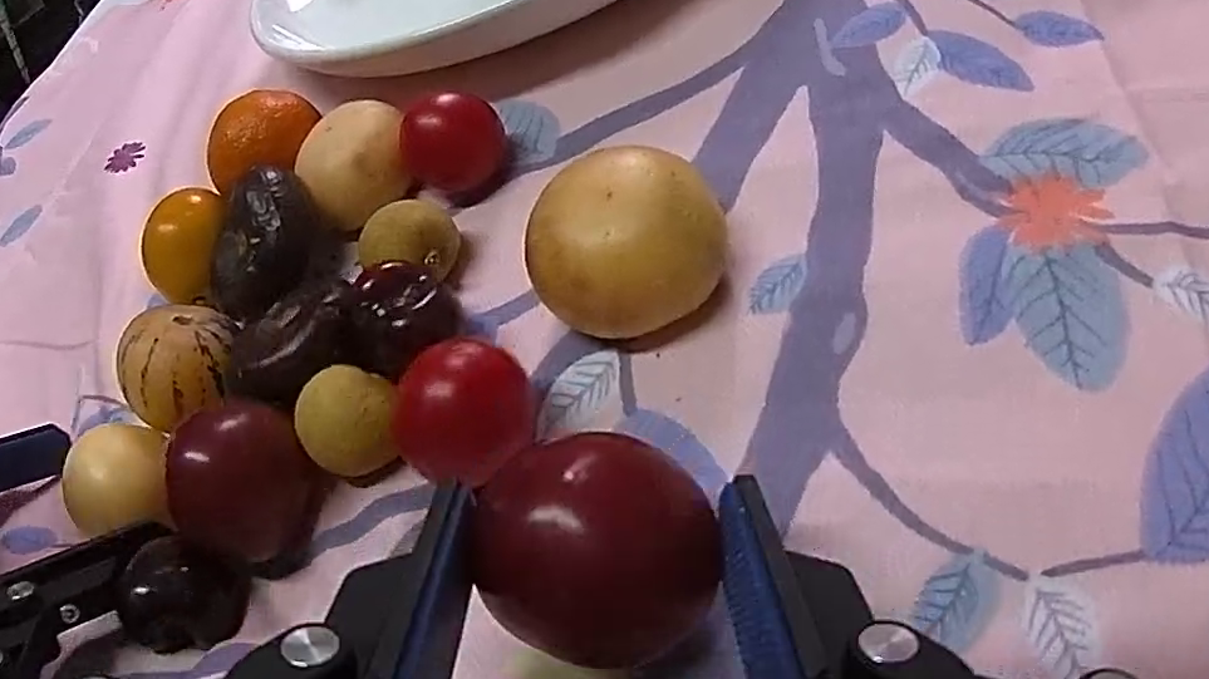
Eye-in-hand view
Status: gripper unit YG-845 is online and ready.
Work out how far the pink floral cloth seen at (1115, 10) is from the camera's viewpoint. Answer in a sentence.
The pink floral cloth seen at (1115, 10) sits 18.3 cm from the camera.

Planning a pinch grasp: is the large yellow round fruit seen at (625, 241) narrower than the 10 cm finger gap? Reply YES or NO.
YES

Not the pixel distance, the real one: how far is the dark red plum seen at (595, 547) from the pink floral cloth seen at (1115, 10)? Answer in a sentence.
The straight-line distance between the dark red plum seen at (595, 547) and the pink floral cloth seen at (1115, 10) is 21.3 cm.

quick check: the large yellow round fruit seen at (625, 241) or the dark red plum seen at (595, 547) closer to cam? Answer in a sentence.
Measured from the camera, the closer of the large yellow round fruit seen at (625, 241) and the dark red plum seen at (595, 547) is the dark red plum.

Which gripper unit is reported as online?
Unit YG-845

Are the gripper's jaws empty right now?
No, there is a round dark red object between them.

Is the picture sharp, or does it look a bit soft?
It looks a bit soft and grainy, though the objects are still easy to make out.

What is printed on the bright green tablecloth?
The cloth is pink, with branches, leaves and flowers.

